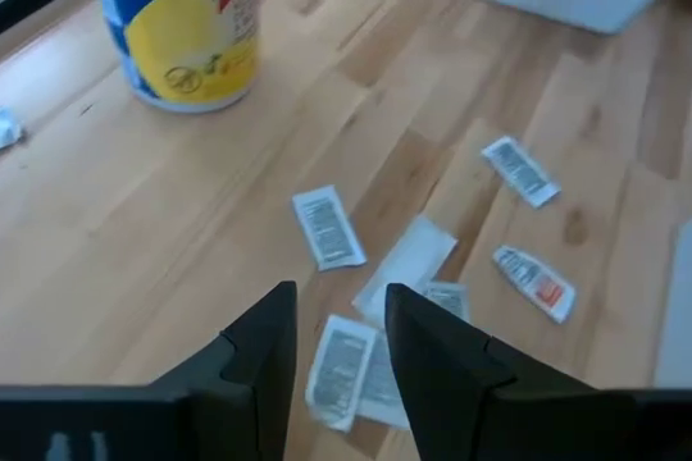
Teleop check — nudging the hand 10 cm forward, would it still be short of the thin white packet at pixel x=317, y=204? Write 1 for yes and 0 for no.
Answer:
1
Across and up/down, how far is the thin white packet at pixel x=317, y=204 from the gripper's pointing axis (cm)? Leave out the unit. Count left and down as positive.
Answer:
[0.6, 2.7]
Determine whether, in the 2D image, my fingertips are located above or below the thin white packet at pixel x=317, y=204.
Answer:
below
